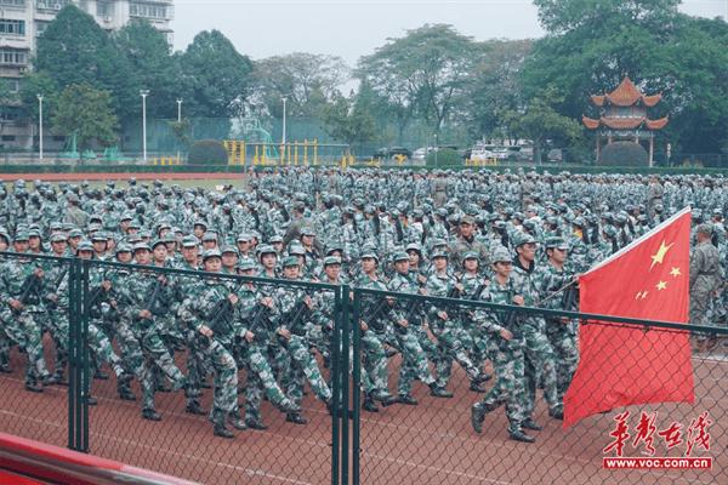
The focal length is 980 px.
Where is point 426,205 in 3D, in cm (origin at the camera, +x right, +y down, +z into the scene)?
(121, -72, 1902)

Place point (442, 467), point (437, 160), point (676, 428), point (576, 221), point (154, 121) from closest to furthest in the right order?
point (676, 428)
point (442, 467)
point (576, 221)
point (437, 160)
point (154, 121)

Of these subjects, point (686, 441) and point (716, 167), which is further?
point (716, 167)

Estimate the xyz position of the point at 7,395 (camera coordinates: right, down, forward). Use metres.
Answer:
(-3.41, 1.47, 9.38)

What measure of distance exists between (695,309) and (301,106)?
201 ft

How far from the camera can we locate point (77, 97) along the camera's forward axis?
54.8 metres

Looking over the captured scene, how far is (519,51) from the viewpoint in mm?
63156

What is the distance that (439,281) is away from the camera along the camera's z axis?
9672 millimetres

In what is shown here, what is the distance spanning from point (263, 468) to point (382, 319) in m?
1.75

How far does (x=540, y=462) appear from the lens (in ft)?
22.7

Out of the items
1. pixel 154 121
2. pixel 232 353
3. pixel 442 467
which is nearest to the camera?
pixel 442 467

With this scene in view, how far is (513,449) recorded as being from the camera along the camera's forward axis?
728cm

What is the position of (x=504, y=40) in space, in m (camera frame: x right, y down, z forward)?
(9.51, -13.71, 66.38)

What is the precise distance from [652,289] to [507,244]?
25.5 ft

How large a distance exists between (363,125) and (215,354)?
153 feet

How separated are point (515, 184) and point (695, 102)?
2672 centimetres

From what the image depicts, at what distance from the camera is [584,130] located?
50.2m

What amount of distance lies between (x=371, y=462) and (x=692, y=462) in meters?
2.81

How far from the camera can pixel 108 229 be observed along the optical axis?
16500mm

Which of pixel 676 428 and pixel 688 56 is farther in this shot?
pixel 688 56

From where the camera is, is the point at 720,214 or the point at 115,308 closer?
the point at 115,308

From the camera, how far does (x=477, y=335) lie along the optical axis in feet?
28.5

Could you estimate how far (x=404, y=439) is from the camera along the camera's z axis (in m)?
7.53
